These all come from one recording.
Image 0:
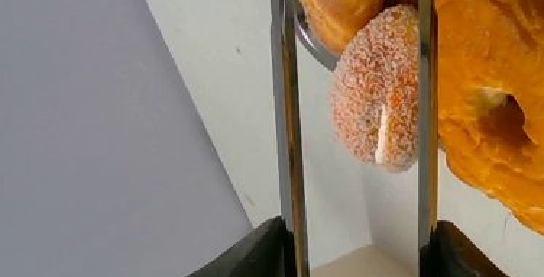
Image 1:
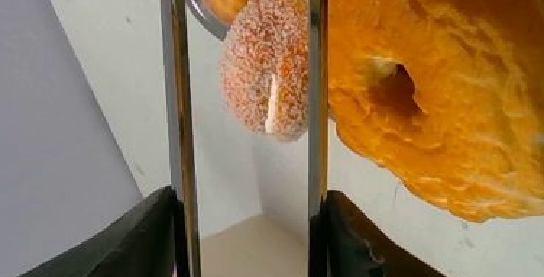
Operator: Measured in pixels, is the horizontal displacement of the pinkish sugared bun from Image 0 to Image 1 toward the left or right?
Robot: left
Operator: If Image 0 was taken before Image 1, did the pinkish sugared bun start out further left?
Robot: no
